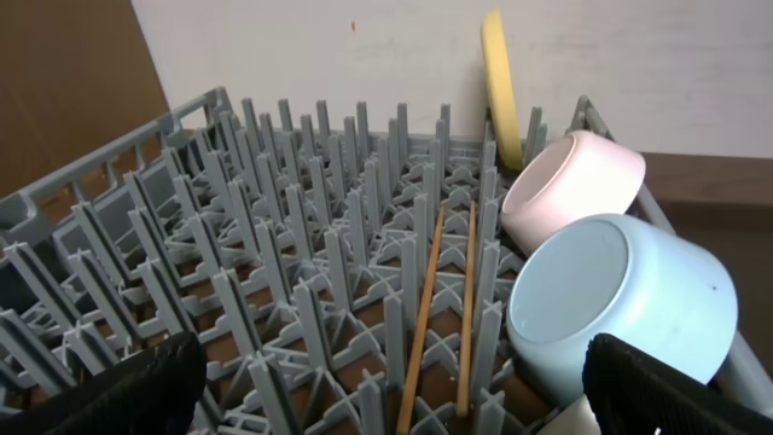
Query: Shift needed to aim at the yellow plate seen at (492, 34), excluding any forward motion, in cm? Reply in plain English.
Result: Before approaching the yellow plate, the arm must first move 10.3 centimeters to the right and 6.5 centimeters up.
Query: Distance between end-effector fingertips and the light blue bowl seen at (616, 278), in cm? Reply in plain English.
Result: Distance from the claw tips to the light blue bowl seen at (616, 278) is estimated at 14.7 centimeters.
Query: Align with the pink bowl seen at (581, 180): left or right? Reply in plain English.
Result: Measured against the claw, the pink bowl seen at (581, 180) lies right.
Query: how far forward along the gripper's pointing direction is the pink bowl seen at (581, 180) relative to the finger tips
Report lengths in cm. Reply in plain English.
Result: The gripper's remaining advance to be level with the pink bowl seen at (581, 180) is 18.5 centimeters.
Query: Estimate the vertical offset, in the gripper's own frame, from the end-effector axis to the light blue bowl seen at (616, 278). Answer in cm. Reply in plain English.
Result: For the arm to point straight at the light blue bowl seen at (616, 278), its up/down shift in the end effector's frame is 3.8 centimeters down.
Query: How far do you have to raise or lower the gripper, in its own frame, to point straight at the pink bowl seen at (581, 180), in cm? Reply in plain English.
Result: The up/down move of the end effector in its own frame that lines it up with the pink bowl seen at (581, 180) is 2.4 centimeters down.
